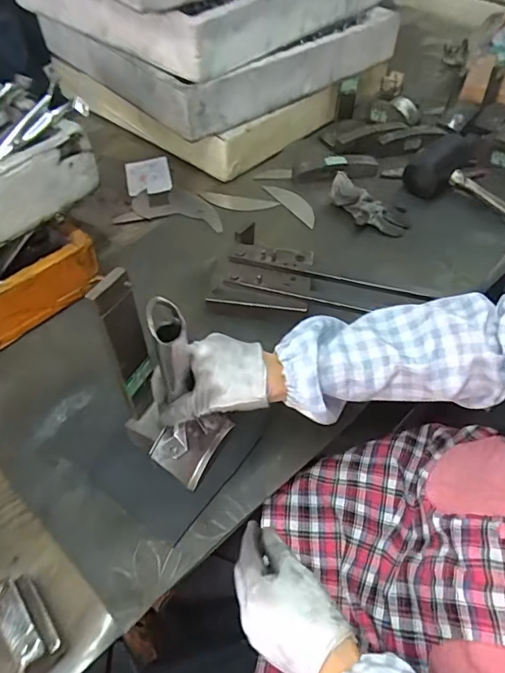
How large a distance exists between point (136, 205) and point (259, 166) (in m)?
0.244

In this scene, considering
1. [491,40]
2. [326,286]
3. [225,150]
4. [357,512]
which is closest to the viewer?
[357,512]

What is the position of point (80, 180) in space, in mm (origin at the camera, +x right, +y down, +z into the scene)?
(-214, -194, 577)

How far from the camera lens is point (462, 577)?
37.9 centimetres

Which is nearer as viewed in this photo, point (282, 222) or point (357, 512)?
point (357, 512)

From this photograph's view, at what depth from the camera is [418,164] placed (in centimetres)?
79.8

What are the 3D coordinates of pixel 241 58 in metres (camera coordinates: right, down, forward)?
(-0.017, -0.444, 0.740)

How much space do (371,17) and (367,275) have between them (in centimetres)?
61.4

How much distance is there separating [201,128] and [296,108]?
0.230 meters

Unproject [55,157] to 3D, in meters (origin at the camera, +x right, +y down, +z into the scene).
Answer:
(-0.227, -0.206, 0.533)

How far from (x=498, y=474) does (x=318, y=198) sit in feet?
1.792

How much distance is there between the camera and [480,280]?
2.322 ft

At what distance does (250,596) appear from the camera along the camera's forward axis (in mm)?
377

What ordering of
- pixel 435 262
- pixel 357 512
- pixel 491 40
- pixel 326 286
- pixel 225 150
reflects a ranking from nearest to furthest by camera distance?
pixel 357 512 < pixel 326 286 < pixel 435 262 < pixel 225 150 < pixel 491 40

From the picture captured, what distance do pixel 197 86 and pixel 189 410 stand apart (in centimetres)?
54.0

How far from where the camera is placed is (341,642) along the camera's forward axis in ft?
1.140

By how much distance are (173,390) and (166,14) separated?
572 millimetres

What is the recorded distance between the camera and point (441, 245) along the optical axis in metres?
0.742

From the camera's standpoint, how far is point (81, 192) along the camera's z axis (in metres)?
0.585

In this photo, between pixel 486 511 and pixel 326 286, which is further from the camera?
pixel 326 286

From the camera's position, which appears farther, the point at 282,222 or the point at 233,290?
the point at 282,222

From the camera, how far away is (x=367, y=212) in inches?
29.46

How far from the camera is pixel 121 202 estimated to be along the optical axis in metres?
0.833
